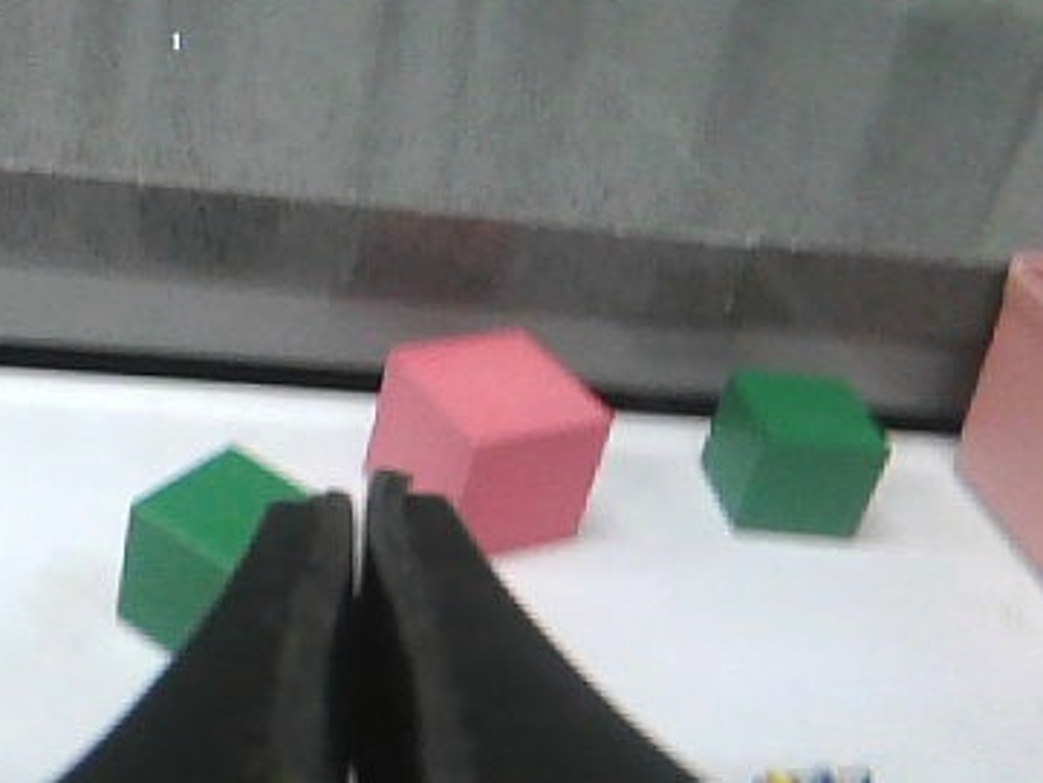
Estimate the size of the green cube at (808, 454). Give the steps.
True size ≈ 6.9 cm
Opposite edges: (707, 445), (885, 462)
Apparent size = √((885 - 707)² + (462 - 445)²) = 179 px
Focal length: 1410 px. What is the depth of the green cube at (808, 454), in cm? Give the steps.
Depth = focal length · true size / apparent size = 1410 · 6.9 / 179 = 54.4 cm
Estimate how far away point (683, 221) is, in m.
0.579
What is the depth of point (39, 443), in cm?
53.3
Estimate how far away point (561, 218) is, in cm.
56.3
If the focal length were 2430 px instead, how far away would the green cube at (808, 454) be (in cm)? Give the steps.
Depth = focal length · true size / apparent size = 2430 · 6.9 / 179 = 93.7 cm
